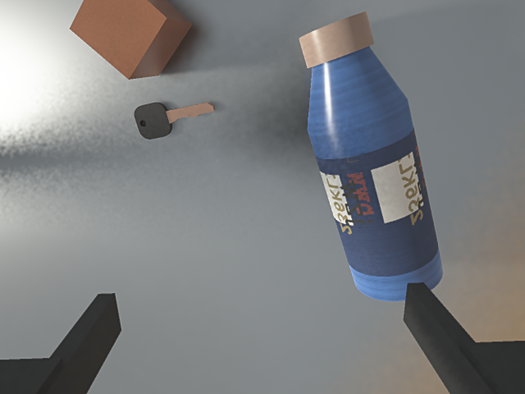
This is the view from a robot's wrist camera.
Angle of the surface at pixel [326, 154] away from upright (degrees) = 42
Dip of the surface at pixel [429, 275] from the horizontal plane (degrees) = 36
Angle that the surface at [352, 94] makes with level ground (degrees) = 22
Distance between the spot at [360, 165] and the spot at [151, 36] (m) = 0.108
